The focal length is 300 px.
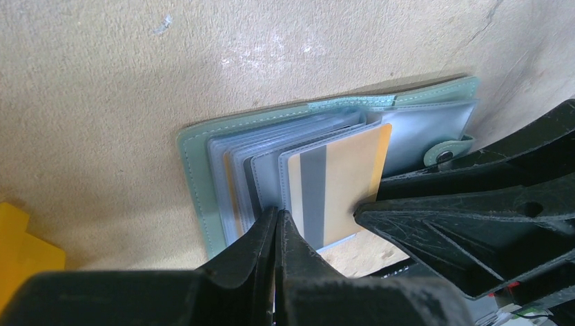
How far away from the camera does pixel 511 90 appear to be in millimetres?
186

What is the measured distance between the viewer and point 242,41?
0.354 feet

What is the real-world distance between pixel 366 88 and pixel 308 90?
0.03 metres

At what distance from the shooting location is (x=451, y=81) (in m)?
0.16

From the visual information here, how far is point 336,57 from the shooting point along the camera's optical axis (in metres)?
0.13

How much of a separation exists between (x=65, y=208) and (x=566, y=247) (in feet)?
0.71

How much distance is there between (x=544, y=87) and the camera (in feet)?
0.65

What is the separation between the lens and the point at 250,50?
11.1 centimetres

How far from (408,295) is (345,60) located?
114 millimetres

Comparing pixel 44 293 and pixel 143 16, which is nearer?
pixel 44 293

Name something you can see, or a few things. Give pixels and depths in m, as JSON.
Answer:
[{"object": "card holder", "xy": [195, 159], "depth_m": 0.129}]

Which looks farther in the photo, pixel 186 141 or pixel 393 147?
pixel 393 147

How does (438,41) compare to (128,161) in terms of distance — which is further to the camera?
(438,41)

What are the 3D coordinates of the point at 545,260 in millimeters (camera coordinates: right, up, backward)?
(121, -46, -134)

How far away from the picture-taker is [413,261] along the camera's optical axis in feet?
0.99

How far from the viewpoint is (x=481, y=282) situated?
0.521ft

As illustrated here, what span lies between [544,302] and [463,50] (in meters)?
0.14

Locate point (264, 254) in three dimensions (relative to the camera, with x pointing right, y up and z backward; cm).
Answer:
(-0.7, -2.7, -8.7)
